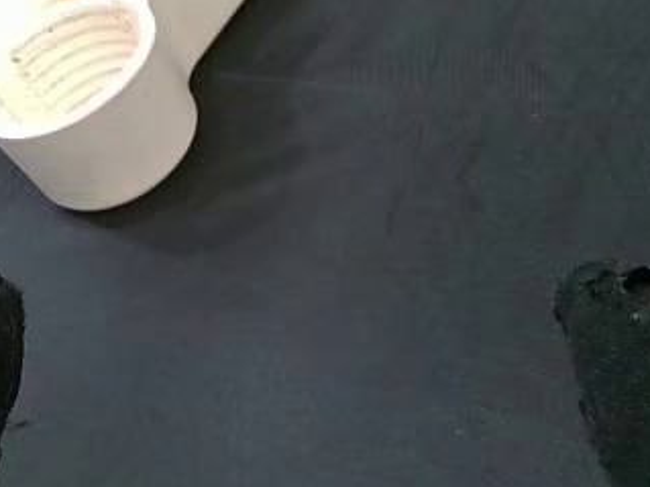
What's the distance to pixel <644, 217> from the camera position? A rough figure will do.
19 centimeters
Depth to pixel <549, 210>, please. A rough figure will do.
20 centimeters
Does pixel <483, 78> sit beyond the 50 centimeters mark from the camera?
No
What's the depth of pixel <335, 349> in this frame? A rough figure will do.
19 centimeters
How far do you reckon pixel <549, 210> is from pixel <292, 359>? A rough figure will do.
7 centimeters
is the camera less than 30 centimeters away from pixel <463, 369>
Yes
